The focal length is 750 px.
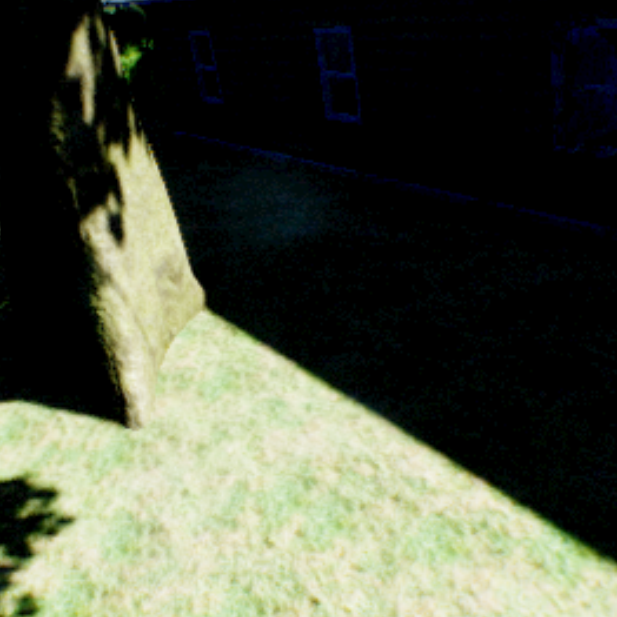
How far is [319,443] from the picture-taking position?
278 inches

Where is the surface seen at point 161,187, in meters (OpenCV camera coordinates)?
(-1.84, -1.47, 9.13)

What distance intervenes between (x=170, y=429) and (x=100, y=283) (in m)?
1.80

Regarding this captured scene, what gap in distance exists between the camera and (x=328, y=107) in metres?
14.0

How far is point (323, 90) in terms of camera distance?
13.9 m

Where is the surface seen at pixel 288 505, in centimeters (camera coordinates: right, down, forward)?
(-20, 168, 635)

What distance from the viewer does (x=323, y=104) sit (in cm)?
1405

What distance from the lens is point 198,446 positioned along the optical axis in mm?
7290

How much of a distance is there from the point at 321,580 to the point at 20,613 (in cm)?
237

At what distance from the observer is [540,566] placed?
545 cm

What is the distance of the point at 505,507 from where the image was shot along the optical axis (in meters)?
6.02

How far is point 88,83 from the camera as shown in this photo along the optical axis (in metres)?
7.88

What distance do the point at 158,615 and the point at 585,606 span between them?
295cm

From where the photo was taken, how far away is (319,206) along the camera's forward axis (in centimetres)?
1316

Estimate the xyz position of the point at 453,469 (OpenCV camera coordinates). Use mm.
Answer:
(1191, 1381, 6493)

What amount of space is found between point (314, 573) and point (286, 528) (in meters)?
0.56
